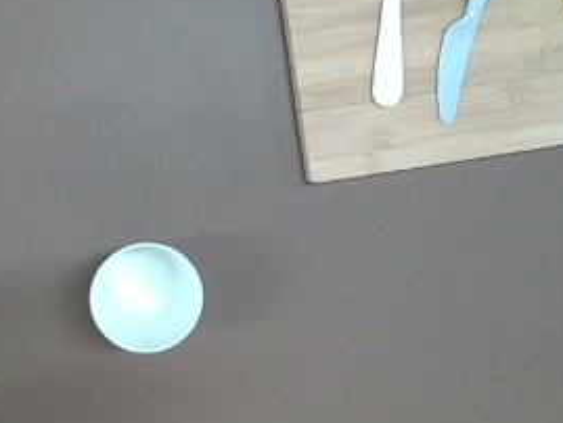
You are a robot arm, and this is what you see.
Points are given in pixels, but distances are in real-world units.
> Any idea how far the spot at (352, 114) is from the spot at (206, 59)?
119 millimeters
> At what distance from the camera does the spot at (327, 181) appear?
634 millimeters
> Find the distance between the spot at (206, 59) and the camera.
618 millimeters
> What is the depth value of the spot at (363, 189)?
649 millimeters
> Where along the depth axis is the spot at (291, 99), counting from the camera?
633 millimeters
> At what distance from the camera does the spot at (137, 38) appear?
608 millimeters
> How far back from the lens is the spot at (302, 342)?
650 millimeters
